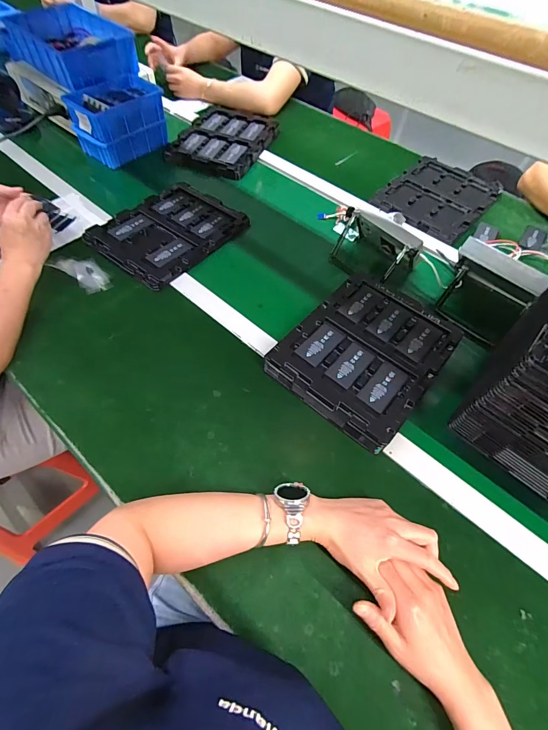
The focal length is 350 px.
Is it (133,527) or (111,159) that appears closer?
(133,527)

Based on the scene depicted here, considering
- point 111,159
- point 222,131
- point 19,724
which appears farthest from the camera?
point 222,131

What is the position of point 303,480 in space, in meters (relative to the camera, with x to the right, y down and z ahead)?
(0.040, 0.158, 0.487)

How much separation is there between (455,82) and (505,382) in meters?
0.28

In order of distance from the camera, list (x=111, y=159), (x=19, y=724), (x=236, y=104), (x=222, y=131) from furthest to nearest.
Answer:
(x=236, y=104) → (x=222, y=131) → (x=111, y=159) → (x=19, y=724)

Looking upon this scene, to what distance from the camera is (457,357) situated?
63.6 cm

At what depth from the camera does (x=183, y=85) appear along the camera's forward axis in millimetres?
1082

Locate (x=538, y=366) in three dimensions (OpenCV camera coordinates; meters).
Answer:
(0.255, 0.001, 0.342)

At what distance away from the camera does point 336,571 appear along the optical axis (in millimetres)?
426

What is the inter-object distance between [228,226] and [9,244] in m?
0.40

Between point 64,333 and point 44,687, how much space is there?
1.737 ft

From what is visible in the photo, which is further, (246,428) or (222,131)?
(222,131)

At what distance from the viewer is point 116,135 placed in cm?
83.5

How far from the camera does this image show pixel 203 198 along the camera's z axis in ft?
2.66

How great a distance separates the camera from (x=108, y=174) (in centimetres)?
91.5

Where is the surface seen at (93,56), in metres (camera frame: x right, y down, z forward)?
(-0.436, -0.744, 0.855)

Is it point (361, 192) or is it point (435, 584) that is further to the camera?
point (361, 192)

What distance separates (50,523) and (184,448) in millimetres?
764

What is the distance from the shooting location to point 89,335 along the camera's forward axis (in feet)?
1.92

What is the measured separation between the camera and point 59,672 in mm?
167

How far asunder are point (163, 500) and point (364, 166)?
0.94 metres

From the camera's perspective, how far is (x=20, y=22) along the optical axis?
0.89m

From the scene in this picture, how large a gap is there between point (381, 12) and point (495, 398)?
0.36 meters
